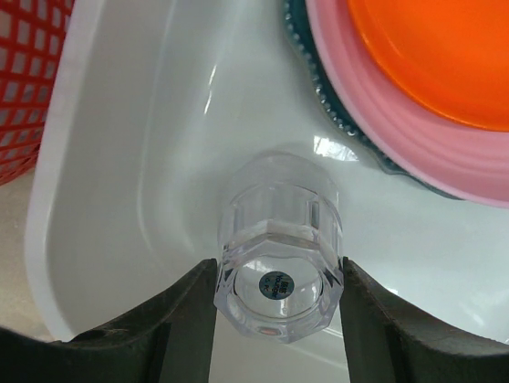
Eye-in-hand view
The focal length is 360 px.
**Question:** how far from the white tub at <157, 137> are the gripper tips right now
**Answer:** 9 cm.

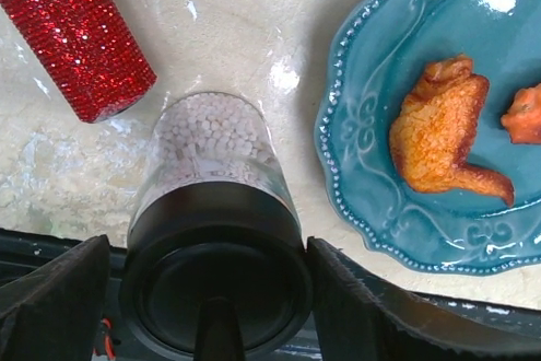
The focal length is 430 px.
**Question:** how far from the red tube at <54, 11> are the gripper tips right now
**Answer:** 10 cm.

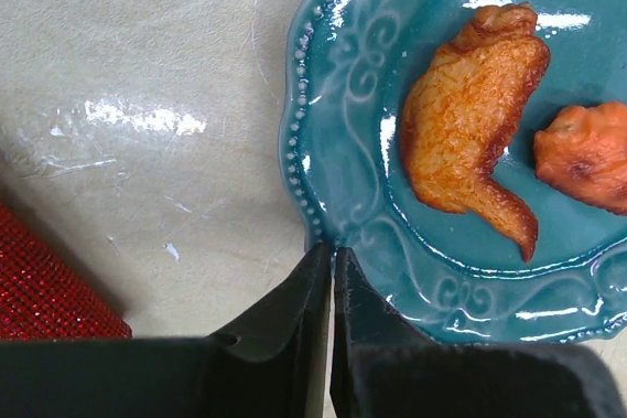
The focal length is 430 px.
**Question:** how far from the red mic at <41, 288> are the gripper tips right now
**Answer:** 10 cm.

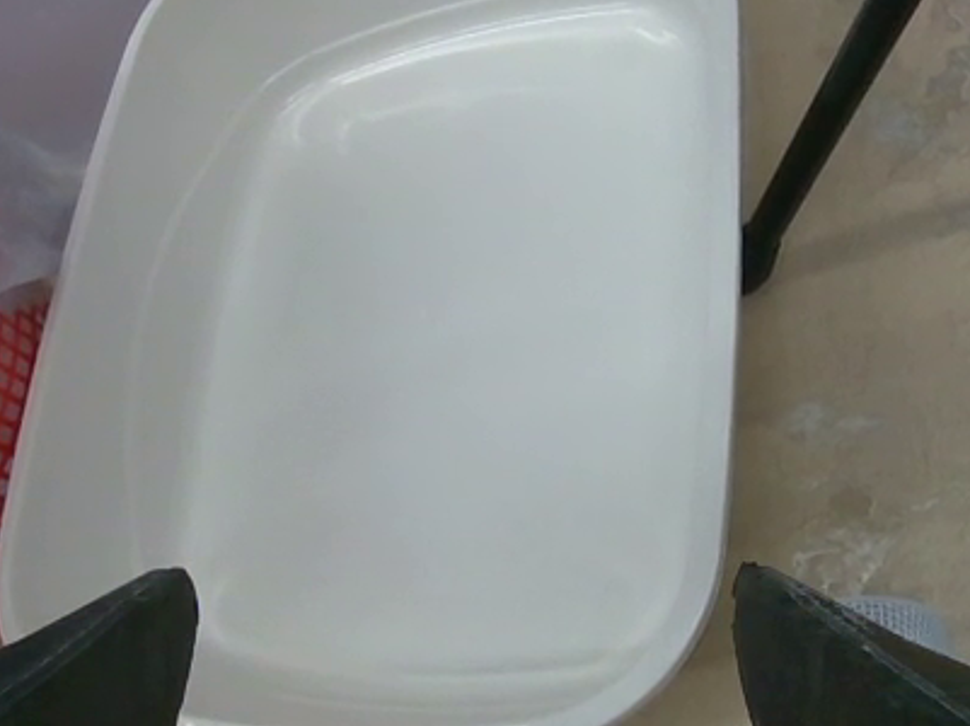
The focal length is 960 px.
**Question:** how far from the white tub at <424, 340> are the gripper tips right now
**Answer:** 27 cm.

